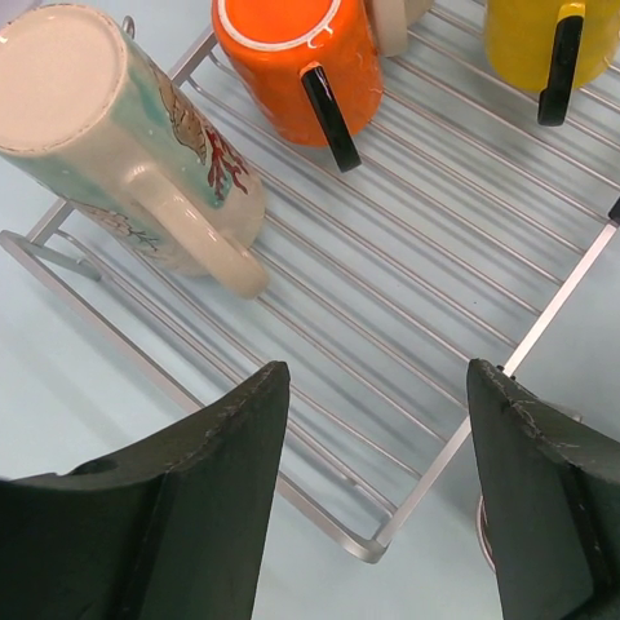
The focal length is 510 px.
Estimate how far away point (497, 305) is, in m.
0.347
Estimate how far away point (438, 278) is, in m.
0.357
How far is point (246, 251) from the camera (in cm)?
30.0
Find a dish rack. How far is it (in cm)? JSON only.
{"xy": [417, 264], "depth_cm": 36.1}
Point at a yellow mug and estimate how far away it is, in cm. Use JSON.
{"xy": [549, 45], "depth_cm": 28.5}
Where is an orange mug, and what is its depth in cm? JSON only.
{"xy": [305, 57], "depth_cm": 26.6}
